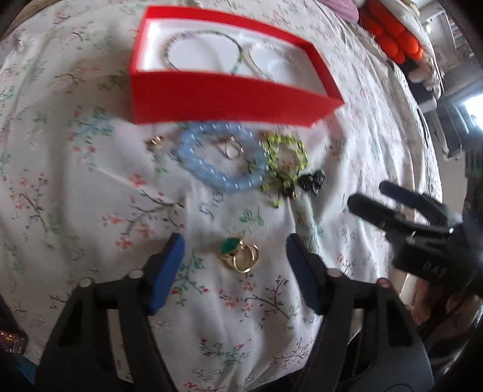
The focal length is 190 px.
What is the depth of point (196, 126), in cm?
14.1
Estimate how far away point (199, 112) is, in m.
0.131
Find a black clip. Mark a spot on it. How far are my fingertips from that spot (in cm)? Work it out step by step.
Where the fingertips would meet: at (233, 239), depth: about 13.1 cm
Black clip: at (312, 181), depth: about 16.7 cm
Ahead = object depth - fingertip depth = 16.7 - 13.1 = 3.6 cm
Right of the fingertips: about 7.6 cm
Down from the fingertips: about -4.4 cm
Distance = sqrt(ahead^2 + right^2 + down^2) = sqrt(3.6^2 + 7.6^2 + (-4.4)^2) = 9.5 cm
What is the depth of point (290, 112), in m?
0.154
